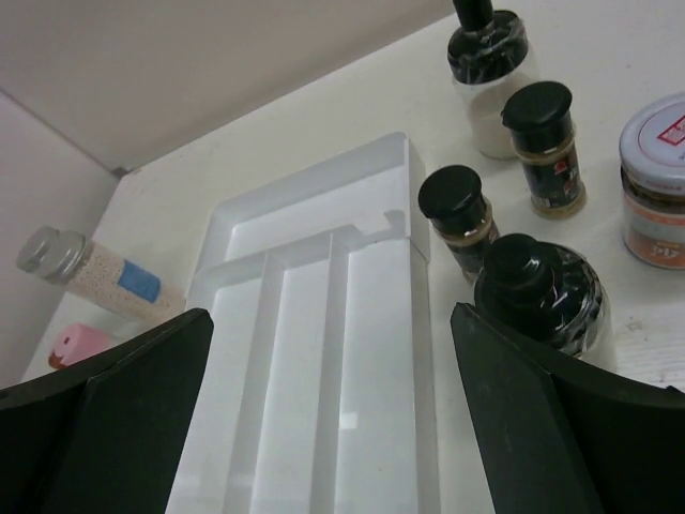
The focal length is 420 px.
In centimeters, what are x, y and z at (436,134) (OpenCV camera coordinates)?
(9.8, -13.5, 44.8)

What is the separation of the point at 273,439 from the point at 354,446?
81 millimetres

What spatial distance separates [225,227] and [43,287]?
479 mm

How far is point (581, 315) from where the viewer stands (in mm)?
182

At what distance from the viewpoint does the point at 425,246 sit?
0.36m

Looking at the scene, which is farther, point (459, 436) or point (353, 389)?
point (353, 389)

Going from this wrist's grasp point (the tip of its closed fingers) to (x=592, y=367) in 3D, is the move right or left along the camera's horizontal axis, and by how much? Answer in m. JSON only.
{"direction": "right", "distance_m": 0.058}

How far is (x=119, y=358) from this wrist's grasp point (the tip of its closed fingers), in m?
0.07

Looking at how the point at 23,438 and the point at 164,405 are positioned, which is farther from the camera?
the point at 164,405

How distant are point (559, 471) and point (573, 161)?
263 millimetres

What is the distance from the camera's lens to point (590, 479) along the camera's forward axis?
0.07 m

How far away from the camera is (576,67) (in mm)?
394

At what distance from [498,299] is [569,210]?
167 millimetres

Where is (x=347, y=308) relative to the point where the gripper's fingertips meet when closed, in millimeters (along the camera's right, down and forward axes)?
(8, 24, 235)

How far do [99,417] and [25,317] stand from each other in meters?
0.84

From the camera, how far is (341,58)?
25.74 inches

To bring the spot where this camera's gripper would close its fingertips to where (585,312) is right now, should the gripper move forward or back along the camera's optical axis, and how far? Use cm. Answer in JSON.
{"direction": "forward", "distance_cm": 3.3}

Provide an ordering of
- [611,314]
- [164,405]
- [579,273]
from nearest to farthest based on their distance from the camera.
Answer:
[164,405]
[579,273]
[611,314]

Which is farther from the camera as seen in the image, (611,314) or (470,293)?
(470,293)

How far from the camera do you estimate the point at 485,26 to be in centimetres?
30.0

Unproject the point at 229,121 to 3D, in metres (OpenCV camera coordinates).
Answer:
(-0.215, -0.261, 0.787)

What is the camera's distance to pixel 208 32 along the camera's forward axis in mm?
634

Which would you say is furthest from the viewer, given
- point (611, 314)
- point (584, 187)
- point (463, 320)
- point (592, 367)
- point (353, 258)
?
point (353, 258)

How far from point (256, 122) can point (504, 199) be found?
0.46m

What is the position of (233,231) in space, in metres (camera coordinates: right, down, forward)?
(-0.143, -0.037, 0.544)

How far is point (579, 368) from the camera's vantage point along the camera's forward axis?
0.09m

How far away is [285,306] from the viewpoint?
0.43 meters
